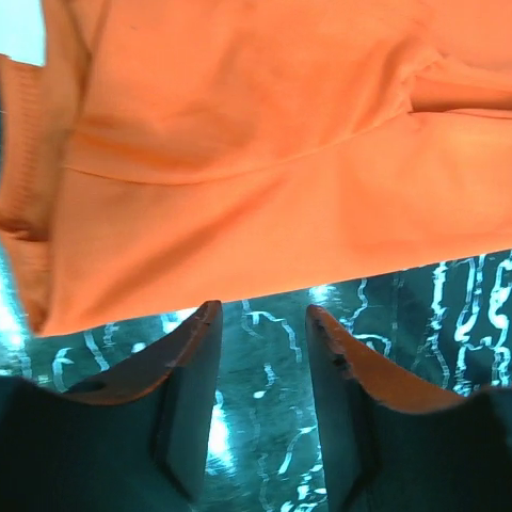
1. What lateral direction should the gripper take to retreat from the orange cloth at 226,149?
A. left
B. right
B
2. In this photo, is the small white label at 13,21 on the left or the right side of the gripper?
A. right
B. left
B
3. Considering only the image's vertical axis, to reach the small white label at 13,21, which way does the orange cloth at 226,149 need to move?
A. up
B. down
A
